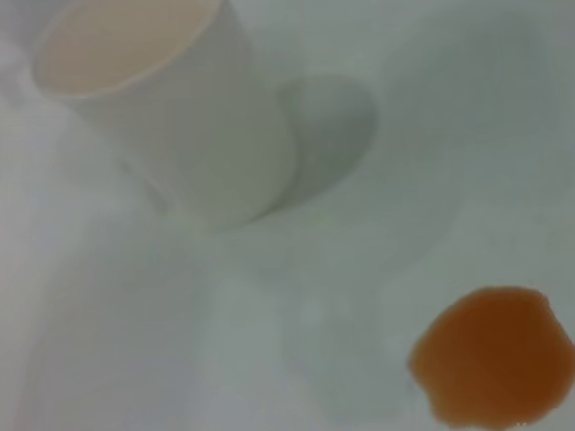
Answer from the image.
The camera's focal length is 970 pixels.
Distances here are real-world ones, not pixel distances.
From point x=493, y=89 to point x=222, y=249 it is 4.7 inches.
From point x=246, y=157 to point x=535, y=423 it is 5.7 inches.
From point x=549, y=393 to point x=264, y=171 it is 5.6 inches.
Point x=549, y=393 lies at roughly 10.8 inches from the camera.
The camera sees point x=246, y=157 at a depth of 14.1 inches.
